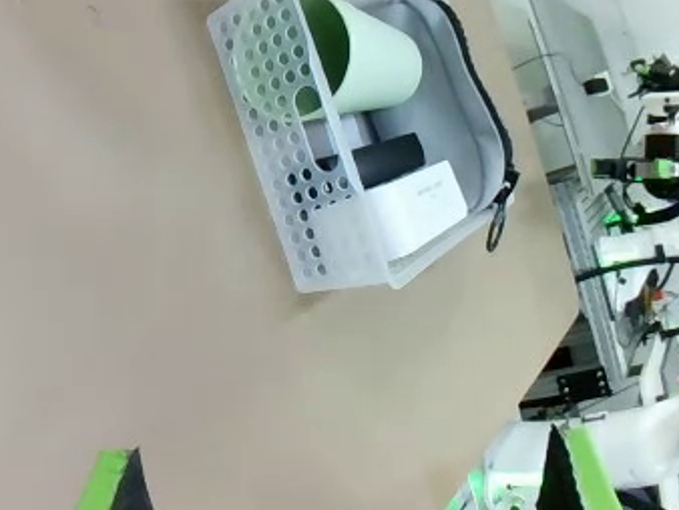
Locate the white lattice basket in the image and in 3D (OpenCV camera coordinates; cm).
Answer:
(280, 127), at (-3.6, -7.9, 44.9)

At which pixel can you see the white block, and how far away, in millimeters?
[420, 211], 494 millimeters

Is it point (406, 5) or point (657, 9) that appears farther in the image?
point (657, 9)

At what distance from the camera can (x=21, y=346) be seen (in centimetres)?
29.3

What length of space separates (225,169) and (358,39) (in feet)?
0.394

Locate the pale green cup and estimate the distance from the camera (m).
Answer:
(360, 55), 0.460 m

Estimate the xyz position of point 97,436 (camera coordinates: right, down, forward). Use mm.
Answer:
(-111, 85, 318)

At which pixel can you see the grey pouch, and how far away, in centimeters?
(461, 105), 58.9 centimeters

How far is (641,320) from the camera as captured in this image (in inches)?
82.16

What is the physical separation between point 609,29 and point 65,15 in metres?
2.668

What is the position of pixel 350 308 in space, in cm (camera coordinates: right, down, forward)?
(0.8, 3.8, 52.5)

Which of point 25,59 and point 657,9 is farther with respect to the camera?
point 657,9

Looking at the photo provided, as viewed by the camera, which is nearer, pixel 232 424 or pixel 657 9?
pixel 232 424

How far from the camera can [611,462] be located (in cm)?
90.1

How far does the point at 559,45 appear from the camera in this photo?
1.863 meters

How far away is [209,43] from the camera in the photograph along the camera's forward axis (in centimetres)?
45.6

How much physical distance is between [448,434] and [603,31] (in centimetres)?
244.4

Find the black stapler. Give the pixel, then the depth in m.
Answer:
(386, 157), 0.508 m

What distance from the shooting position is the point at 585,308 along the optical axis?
1913mm

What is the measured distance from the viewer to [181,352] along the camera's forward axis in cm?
37.6

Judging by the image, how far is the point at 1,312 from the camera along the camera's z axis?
0.288 metres

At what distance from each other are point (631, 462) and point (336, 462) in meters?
0.584
